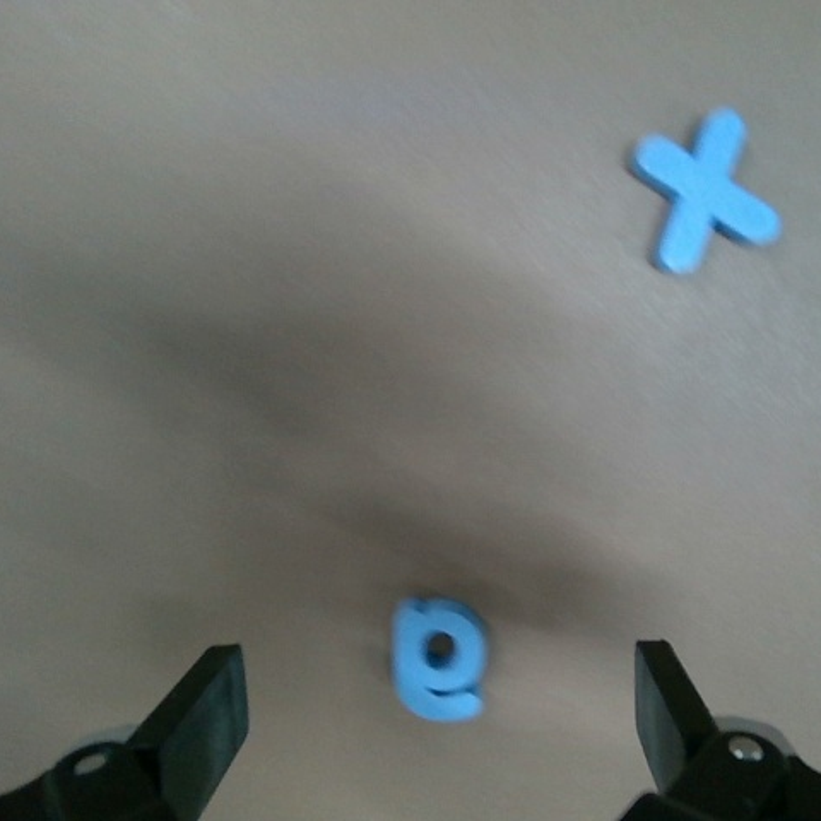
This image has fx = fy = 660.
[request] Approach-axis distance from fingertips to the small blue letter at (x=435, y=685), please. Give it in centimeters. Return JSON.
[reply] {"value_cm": 1.2}
